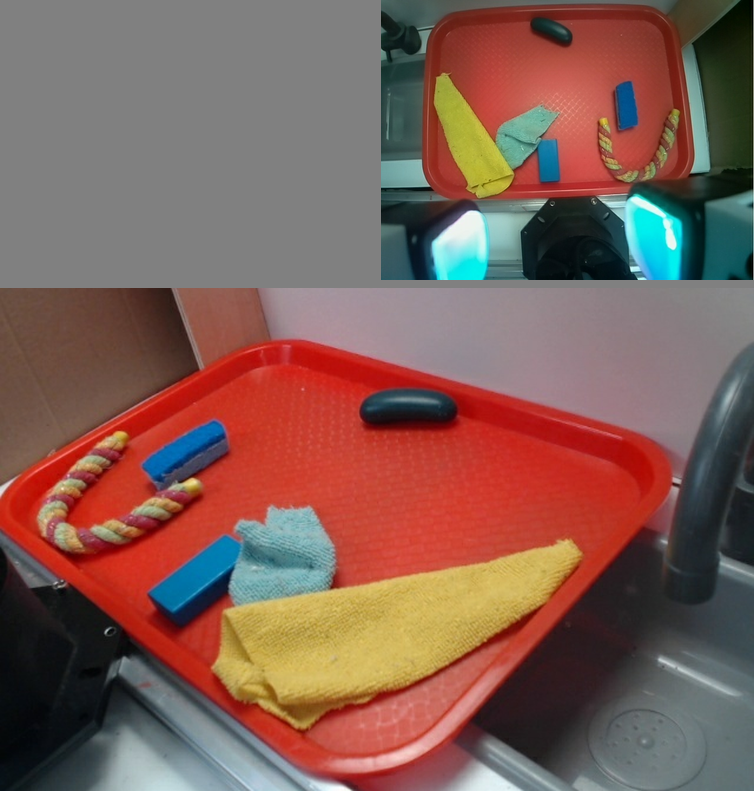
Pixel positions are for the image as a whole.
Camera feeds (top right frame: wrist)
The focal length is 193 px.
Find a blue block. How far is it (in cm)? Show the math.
Position in the image: (626, 105)
Endpoints: (624, 82), (628, 128)
Span in pixels = sqrt((628 - 624)^2 + (128 - 82)^2) = 46 px
Real span ≈ 7.1 cm
Distance from the camera = focal length * real span / span in pixels = 193 * 7.1 / 46 = 29.8 cm
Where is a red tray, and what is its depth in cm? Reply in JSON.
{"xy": [556, 65], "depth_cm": 30.9}
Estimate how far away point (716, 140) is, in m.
0.288
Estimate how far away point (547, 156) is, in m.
0.286
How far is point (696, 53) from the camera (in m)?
0.314
